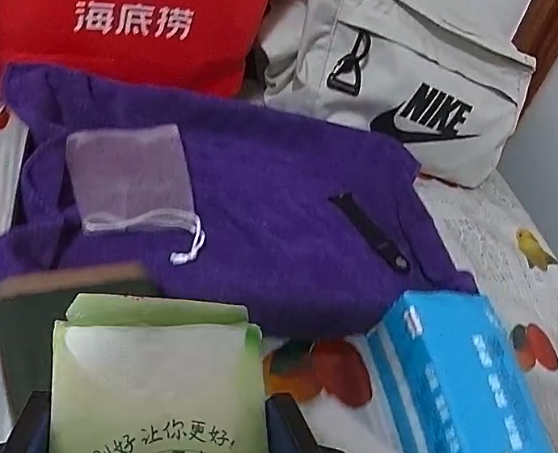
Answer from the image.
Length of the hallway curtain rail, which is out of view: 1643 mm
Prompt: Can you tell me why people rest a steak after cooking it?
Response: Resting lets the juices settle back through the meat, so less runs out when it is cut.

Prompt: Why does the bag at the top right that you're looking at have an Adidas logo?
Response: It doesn't; the logo on that bag is Nike's.

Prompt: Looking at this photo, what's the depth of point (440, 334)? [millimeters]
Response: 297

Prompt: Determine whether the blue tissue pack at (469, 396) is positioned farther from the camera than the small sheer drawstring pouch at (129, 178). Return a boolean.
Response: False

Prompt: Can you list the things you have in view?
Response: I can see a red bag, a Nike bag, a purple cloth, a sheer drawstring pouch, a small black strap-like item, a blue pack, a dark flat object and a light green package on a fruit-patterned tablecloth.

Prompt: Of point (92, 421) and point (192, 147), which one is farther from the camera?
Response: point (192, 147)

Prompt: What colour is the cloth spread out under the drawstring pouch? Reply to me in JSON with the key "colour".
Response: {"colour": "purple"}

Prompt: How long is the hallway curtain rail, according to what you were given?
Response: 1643 mm

